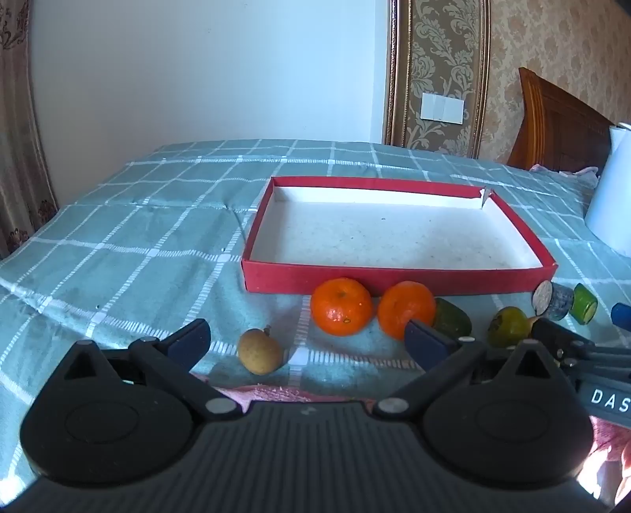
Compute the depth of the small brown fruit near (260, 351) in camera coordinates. 16.9 cm
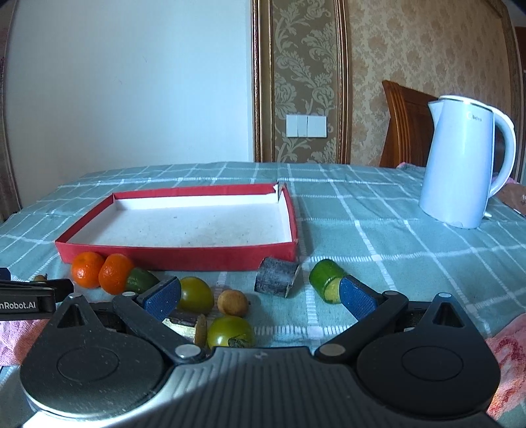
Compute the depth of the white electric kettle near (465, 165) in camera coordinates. 30.5 cm
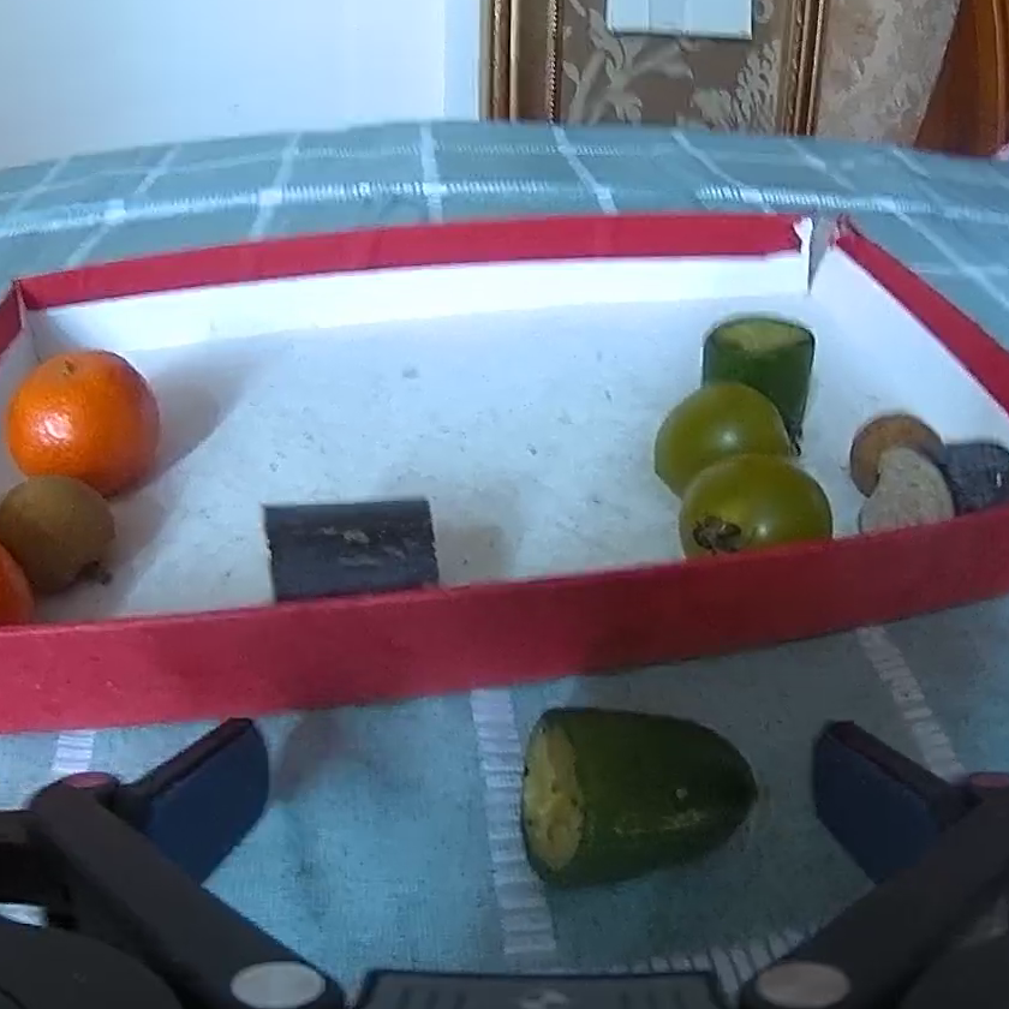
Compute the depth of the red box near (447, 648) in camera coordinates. 16.6 cm
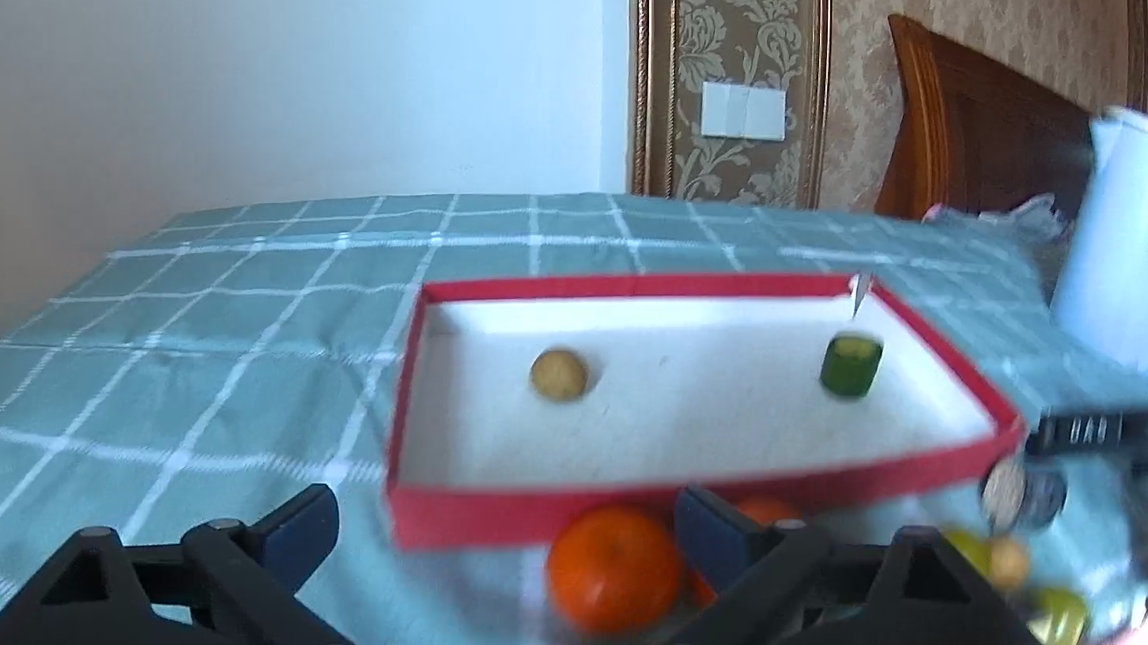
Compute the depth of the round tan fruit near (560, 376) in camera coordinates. 28.5 cm
